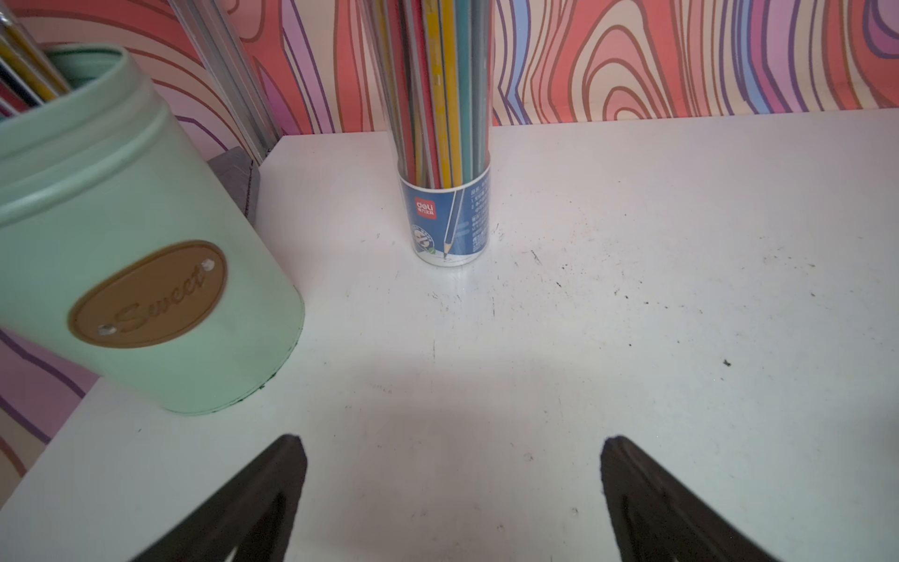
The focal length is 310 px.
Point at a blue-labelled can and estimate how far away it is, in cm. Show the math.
Pixel: (447, 213)
Opposite edges: (410, 224), (488, 213)
Span in the image = √((488 - 410)² + (224 - 213)²) = 79 px
Actual span ≈ 5.7 cm
Distance from the camera = focal length · actual span / span in the image = 310 · 5.7 / 79 = 22.4 cm
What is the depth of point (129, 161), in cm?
11.4
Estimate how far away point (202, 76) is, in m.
0.350
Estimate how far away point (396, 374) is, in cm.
20.0
